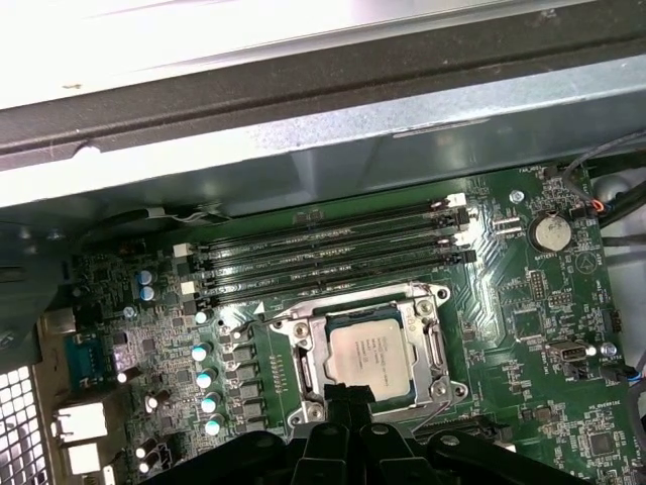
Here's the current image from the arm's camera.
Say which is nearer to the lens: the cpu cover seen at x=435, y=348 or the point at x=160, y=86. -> point at x=160, y=86
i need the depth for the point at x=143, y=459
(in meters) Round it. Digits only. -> 0.22
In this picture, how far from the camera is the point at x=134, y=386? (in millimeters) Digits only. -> 225
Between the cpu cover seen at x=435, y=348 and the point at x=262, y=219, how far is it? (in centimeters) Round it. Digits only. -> 12
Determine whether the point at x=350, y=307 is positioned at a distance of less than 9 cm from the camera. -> No.
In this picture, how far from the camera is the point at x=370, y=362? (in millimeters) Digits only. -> 217
